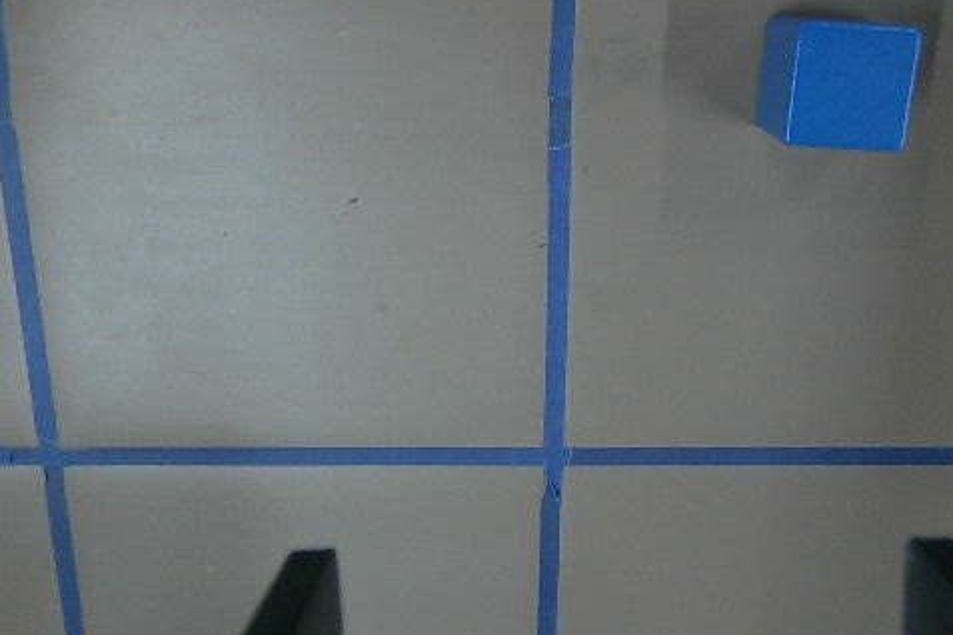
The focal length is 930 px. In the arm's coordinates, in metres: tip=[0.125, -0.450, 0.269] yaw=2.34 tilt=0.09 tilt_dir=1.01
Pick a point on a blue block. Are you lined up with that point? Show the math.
Blue block: at (838, 78)
Going straight down, the gripper lands at: (561, 238)
Error right in the image ≈ 0.108 m
Error up in the image ≈ 0.073 m
Image right, in the arm's axes = (cos(yaw), sin(yaw)) = (cos(2.34), sin(2.34)) = (-0.696, 0.718)
Image up, in the arm's axes = (-sin(yaw), cos(yaw)) = (-0.718, -0.696)
Move = error right × image right + error up × image up = 0.108 × (-0.696, 0.718) + 0.073 × (-0.718, -0.696) = (-0.128, 0.027) m
New position = tip + move = (0.125, -0.450) + (-0.128, 0.027) = (-0.003, -0.423) m
Distance to move = √((-0.128)² + 0.027²) = 0.131 m
Lined up (within 0.02 m)? 0.131 ≥ 0.02, so no
